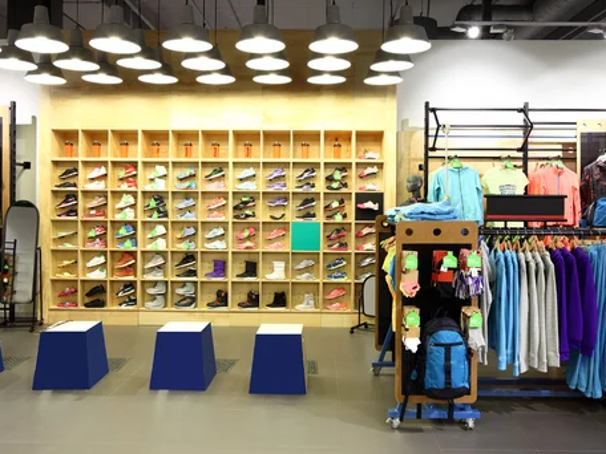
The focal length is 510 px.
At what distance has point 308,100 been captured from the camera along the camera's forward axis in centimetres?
661

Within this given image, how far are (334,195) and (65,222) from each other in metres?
3.65

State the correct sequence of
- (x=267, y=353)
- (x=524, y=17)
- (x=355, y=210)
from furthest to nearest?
(x=524, y=17), (x=355, y=210), (x=267, y=353)

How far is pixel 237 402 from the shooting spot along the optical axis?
388 centimetres

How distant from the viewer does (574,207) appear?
604 cm

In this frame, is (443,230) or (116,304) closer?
(443,230)

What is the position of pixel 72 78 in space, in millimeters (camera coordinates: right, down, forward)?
(-2977, -1917, 6624)

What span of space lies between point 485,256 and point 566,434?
1.26 m

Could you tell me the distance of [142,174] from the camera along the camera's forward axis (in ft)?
22.5

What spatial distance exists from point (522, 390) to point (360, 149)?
392cm

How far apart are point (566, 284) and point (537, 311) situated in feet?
0.98

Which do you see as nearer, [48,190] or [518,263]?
[518,263]

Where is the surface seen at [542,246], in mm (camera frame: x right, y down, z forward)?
(1743, 139, 3666)

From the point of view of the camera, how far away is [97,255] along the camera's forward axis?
694cm

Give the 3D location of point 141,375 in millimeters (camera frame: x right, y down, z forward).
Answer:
(-1420, 1303, 4556)

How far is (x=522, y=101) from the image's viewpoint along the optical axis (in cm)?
671

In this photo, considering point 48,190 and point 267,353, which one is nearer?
point 267,353

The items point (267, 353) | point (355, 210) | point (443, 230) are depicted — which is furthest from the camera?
point (355, 210)

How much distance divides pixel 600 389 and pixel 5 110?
7139 millimetres

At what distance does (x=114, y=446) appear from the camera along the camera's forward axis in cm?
318

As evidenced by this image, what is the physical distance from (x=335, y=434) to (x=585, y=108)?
557cm

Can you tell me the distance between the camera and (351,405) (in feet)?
12.6

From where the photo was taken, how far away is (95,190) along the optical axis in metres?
6.81
